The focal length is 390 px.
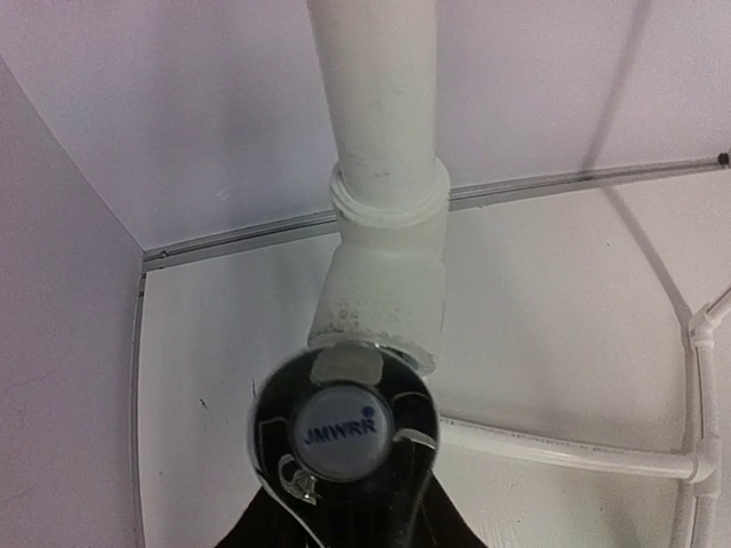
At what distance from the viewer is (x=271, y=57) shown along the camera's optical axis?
0.334 meters

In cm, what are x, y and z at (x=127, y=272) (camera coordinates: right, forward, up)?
(-31.5, 47.4, -0.7)

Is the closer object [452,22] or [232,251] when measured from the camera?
[452,22]

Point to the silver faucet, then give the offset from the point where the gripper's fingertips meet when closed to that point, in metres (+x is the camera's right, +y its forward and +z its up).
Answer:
(344, 436), offset (-0.002, -0.031, 0.023)

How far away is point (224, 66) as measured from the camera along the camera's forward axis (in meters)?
0.331

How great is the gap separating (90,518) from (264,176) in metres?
0.442

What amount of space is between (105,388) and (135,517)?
15.6 cm

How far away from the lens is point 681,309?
396 millimetres

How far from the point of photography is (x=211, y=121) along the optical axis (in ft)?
1.253

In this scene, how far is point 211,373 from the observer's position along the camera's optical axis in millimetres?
416

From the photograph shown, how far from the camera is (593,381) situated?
370mm

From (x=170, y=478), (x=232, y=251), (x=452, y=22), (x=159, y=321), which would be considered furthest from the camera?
(x=232, y=251)

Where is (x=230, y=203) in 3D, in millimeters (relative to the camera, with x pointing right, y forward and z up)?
(-167, 493, 84)

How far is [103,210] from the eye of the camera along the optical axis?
1.417ft

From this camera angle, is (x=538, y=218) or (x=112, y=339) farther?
(x=538, y=218)

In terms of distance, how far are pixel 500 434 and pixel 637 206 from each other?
41.5 cm

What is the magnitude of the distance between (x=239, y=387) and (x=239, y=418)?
0.035 m

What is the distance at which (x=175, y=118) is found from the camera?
1.200 ft

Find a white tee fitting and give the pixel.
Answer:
(383,298)
